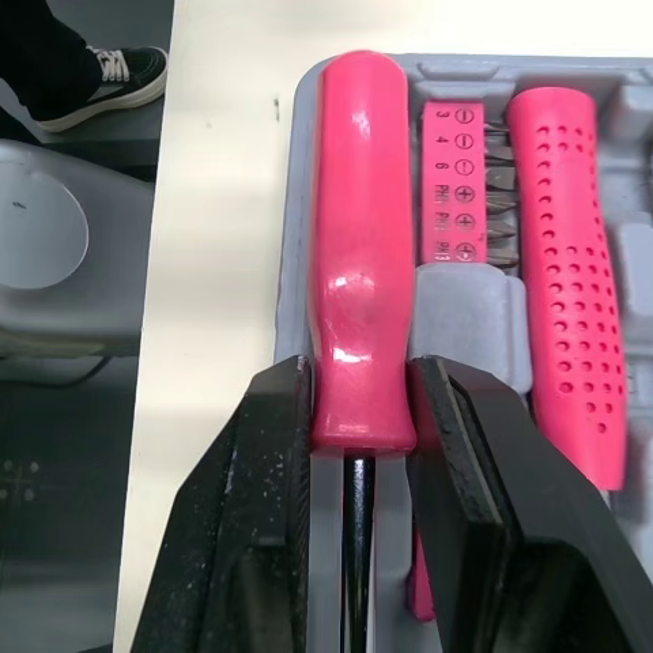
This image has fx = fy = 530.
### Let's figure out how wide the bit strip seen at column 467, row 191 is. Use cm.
1.6 cm.

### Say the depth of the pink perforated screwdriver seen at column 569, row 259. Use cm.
12.2 cm.

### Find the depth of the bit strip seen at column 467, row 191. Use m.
0.131 m.

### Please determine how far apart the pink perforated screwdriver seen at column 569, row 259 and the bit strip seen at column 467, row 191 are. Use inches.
1.2 in.

